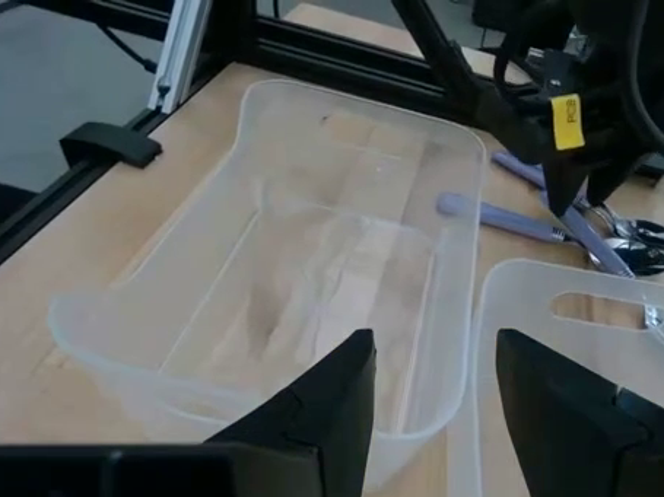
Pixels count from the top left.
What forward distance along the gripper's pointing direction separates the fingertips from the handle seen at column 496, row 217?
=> Around 255 mm forward.
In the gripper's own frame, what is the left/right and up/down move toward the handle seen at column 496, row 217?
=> Aligning the claw with the handle seen at column 496, row 217 in the end effector's frame takes 63 mm to the right and 37 mm down.
